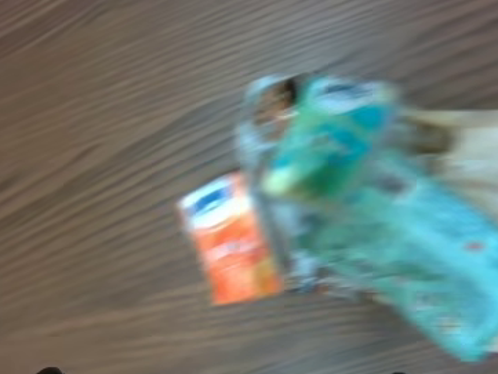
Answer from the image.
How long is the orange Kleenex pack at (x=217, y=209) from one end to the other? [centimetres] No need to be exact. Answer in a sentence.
The longest side of the orange Kleenex pack at (x=217, y=209) is approximately 7 cm.
